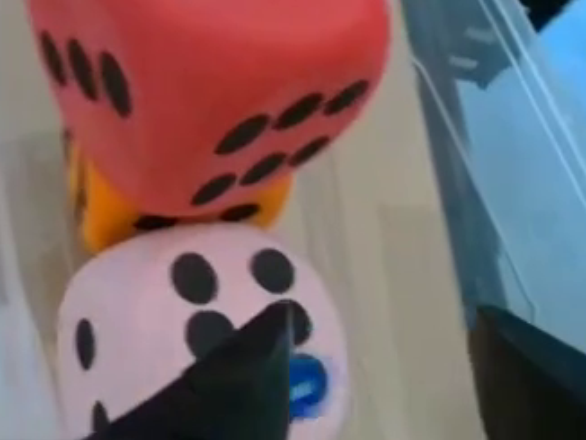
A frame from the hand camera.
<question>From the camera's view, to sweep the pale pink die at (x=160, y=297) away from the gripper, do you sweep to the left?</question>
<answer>yes</answer>
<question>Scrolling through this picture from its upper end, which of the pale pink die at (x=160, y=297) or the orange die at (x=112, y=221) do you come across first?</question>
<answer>the orange die</answer>
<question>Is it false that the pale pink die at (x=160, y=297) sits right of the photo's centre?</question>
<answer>yes</answer>
